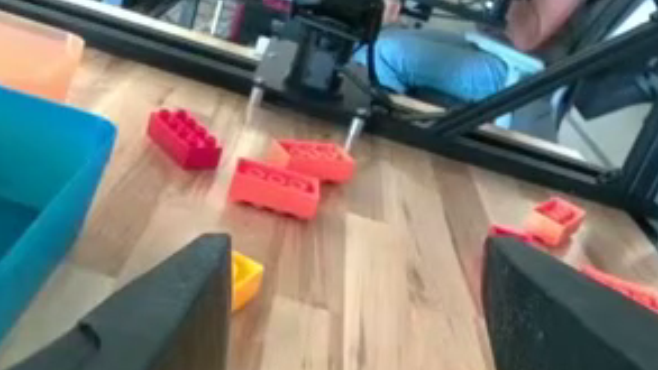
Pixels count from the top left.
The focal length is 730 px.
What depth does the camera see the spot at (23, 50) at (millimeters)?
It's roughly 566 millimeters from the lens.

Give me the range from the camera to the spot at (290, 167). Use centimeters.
It's about 59.0 centimeters away.

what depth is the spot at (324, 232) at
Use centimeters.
I'd estimate 53.8 centimeters.

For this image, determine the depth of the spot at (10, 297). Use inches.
The camera is 12.1 inches from the spot at (10, 297).

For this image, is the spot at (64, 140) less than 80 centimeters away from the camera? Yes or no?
yes

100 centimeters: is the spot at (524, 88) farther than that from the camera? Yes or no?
no

